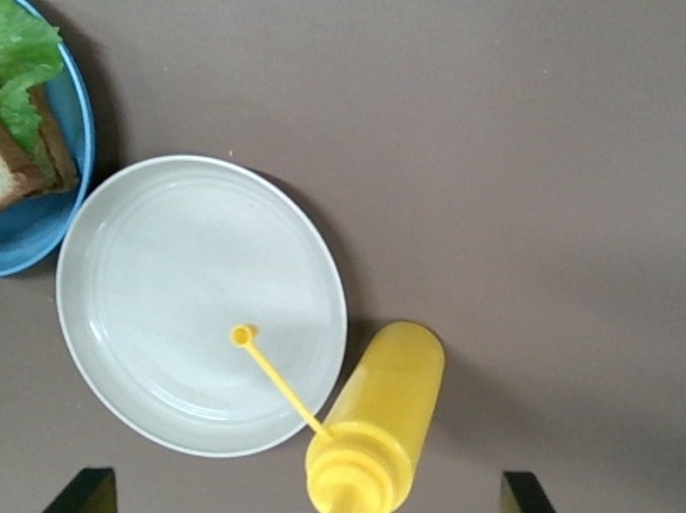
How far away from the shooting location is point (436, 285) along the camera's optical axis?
0.40 metres

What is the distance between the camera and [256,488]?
46.8cm

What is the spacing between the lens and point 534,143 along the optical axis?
0.37 meters

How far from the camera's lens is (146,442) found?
1.581 ft

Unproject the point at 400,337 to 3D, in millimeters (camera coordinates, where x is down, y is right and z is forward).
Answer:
(47, 34, 383)

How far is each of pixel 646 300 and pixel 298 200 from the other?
0.21 metres

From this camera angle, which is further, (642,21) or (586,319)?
(586,319)

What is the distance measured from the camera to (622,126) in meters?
0.35

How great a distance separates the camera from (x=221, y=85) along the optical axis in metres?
0.41

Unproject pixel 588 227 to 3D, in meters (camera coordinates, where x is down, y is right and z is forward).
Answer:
(-0.016, 0.140, 0.369)

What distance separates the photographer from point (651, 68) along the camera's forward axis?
1.123 ft

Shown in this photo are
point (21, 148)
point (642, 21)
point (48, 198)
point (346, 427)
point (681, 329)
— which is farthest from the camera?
point (48, 198)

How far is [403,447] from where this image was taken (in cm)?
28.8

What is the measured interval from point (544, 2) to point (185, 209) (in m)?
0.25

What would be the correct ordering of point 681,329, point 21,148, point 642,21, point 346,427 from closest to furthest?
point 346,427, point 642,21, point 681,329, point 21,148

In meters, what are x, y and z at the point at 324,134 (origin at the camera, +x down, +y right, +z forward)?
(-0.074, -0.011, 0.396)

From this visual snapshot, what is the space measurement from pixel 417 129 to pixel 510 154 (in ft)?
0.18

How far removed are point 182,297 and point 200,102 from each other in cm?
12.8

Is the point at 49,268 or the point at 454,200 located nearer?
the point at 454,200

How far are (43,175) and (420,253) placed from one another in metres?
0.24

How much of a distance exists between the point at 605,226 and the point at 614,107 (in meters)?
0.07

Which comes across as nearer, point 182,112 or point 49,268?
point 182,112

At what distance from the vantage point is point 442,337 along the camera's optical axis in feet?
1.33
